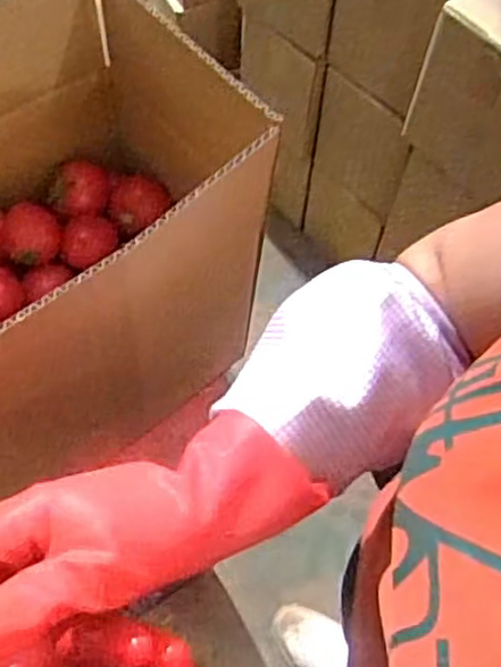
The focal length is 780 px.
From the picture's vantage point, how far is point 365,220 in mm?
1301

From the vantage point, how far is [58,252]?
1.975ft

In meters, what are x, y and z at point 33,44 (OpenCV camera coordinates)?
(-0.151, -0.201, 0.528)

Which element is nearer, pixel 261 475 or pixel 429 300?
pixel 261 475

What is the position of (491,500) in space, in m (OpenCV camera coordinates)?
(0.087, 0.061, 0.291)

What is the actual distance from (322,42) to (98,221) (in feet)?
2.167

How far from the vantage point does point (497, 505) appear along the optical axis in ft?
0.949

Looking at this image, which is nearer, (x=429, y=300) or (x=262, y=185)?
(x=429, y=300)

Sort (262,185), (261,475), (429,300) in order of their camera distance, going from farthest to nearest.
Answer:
(262,185), (429,300), (261,475)

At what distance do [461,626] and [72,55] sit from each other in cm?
45.7

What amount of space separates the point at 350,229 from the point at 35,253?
2.755 feet

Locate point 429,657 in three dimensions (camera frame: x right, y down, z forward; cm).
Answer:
(6.5, 11.8, 29.0)

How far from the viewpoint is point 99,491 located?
0.339 metres

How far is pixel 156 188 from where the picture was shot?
0.636 meters

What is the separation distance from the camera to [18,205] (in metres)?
0.601

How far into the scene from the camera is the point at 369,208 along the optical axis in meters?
1.272

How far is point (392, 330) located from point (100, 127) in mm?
331

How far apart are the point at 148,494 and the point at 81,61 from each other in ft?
1.172

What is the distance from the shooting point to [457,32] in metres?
0.932

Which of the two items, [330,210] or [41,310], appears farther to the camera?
[330,210]

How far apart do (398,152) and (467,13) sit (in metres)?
0.245

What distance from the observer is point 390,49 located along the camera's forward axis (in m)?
1.149

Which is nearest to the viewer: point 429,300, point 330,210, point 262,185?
point 429,300
